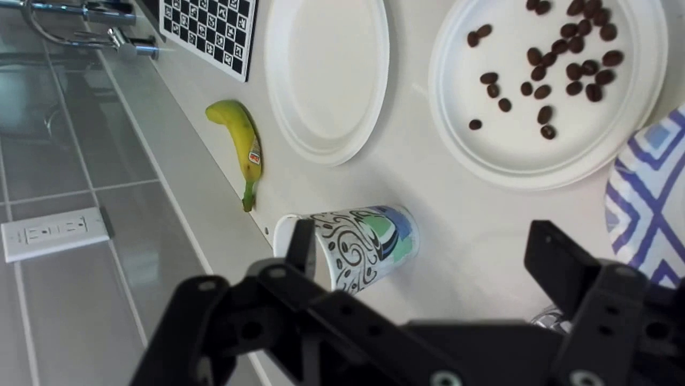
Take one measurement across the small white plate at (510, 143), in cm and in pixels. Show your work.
True size ≈ 14.4 cm
Opposite edges: (431, 94), (659, 94)
Size in the image = 659 - 431 = 228 px
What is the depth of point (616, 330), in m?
0.084
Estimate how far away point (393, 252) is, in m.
0.342
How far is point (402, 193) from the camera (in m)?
0.369
